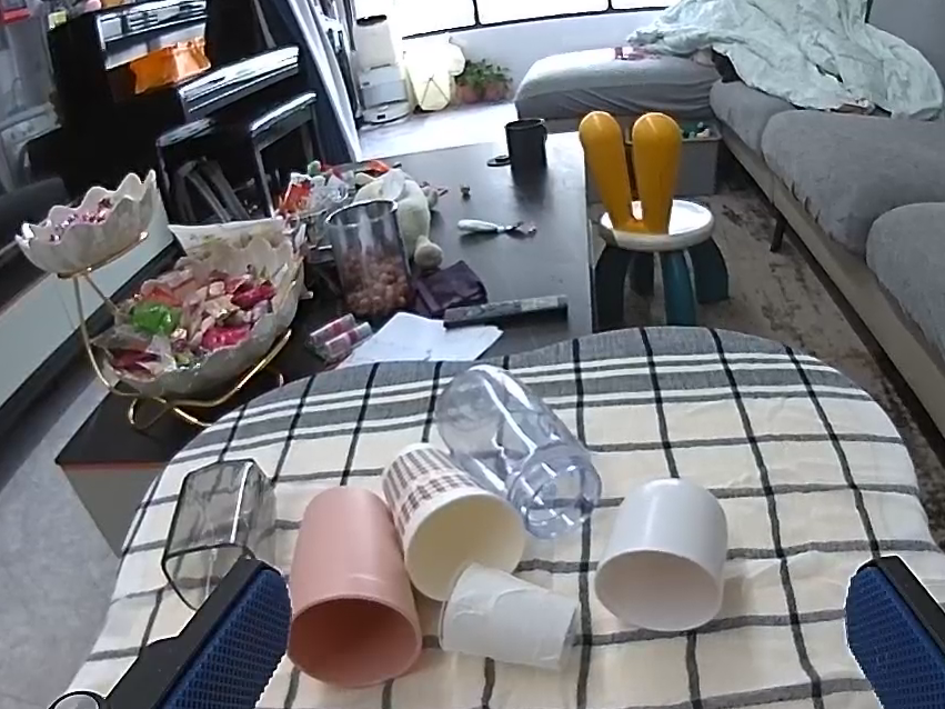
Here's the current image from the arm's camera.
Which has fewer pixel columns between it and the image's left edge: the pink cup at column 357, row 627 or the white cup at column 659, row 577?
The pink cup
With x counting up from the image's left edge, would assigning the white cup at column 659, row 577's x to the pink cup at column 357, row 627 by mistake give an x that is too large or too small?
Too large
